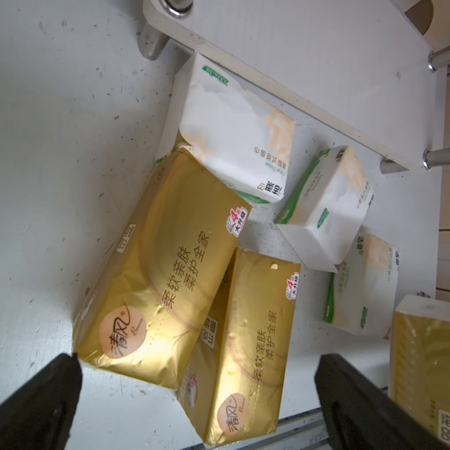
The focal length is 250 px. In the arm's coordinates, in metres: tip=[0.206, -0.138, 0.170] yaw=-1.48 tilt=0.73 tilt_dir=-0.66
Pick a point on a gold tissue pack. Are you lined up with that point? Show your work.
Gold tissue pack: at (139, 321)
Going straight down, the gripper lands at: (133, 310)
Gap right in the image ≈ 0.004 m
Gap up in the image ≈ -0.007 m
Image right, in the arm's axes = (cos(yaw), sin(yaw)) = (cos(-1.48), sin(-1.48)) = (0.091, -0.996)
Image up, in the arm's axes = (-sin(yaw), cos(yaw)) = (0.996, 0.091)
Move = gap right × image right + gap up × image up = 0.004 × (0.091, -0.996) + (-0.007) × (0.996, 0.091) = (-0.007, -0.005) m
Goal = tip + move = (0.206, -0.138) + (-0.007, -0.005) = (0.199, -0.143) m
Distance to move = √((-0.007)² + (-0.005)²) = 0.009 m
Lined up (within 0.02 m)? 0.009 < 0.02, so yes
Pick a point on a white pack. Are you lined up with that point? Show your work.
White pack: at (236, 133)
Going straight down, the gripper lands at: (133, 310)
Gap right in the image ≈ 0.100 m
Gap up in the image ≈ 0.135 m
Image right, in the arm's axes = (cos(yaw), sin(yaw)) = (cos(-1.48), sin(-1.48)) = (0.091, -0.996)
Image up, in the arm's axes = (-sin(yaw), cos(yaw)) = (0.996, 0.091)
Move = gap right × image right + gap up × image up = 0.100 × (0.091, -0.996) + 0.135 × (0.996, 0.091) = (0.144, -0.087) m
Goal = tip + move = (0.206, -0.138) + (0.144, -0.087) = (0.350, -0.225) m
Distance to move = √(0.144² + (-0.087)²) = 0.168 m
Lined up (within 0.02 m)? 0.168 ≥ 0.02, so no
